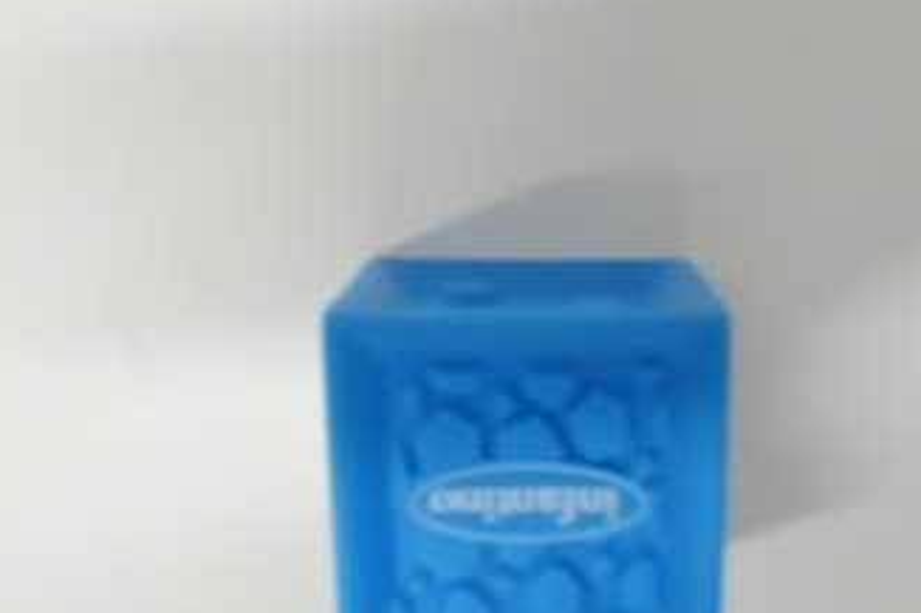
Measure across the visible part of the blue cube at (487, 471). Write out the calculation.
True span ≈ 5.3 cm
Edge pixels: (334, 471), (724, 471)
Span in pixels = 724 − 334 = 390 px
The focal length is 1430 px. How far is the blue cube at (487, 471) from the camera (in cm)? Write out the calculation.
Distance from the camera = focal length × true span / span in pixels = 1430 × 5.3 / 390 = 19.4 cm
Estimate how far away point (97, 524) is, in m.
0.25
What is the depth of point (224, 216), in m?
0.23
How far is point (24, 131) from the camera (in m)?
0.23
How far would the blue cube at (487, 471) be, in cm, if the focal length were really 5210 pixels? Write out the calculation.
Distance from the camera = focal length × true span / span in pixels = 5210 × 5.3 / 390 = 70.8 cm
